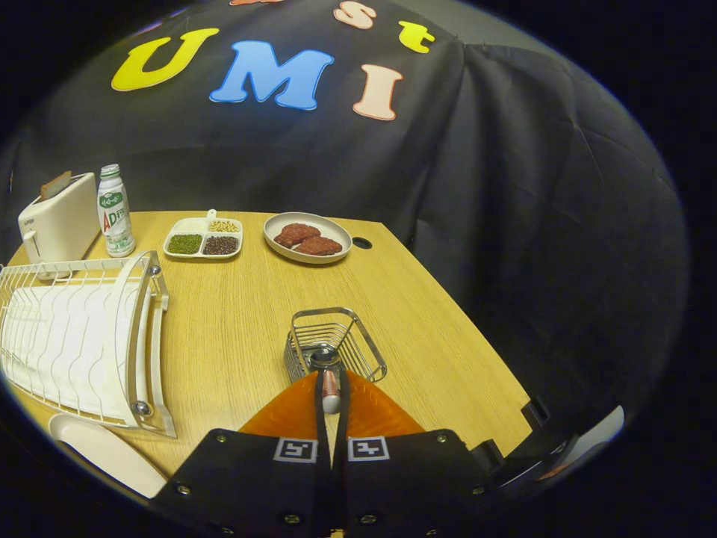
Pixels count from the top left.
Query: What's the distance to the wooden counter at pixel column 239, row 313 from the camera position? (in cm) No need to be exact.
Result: 32 centimeters
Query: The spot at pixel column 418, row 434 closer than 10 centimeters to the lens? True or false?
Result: true
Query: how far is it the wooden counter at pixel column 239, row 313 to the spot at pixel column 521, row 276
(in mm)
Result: 859 millimeters
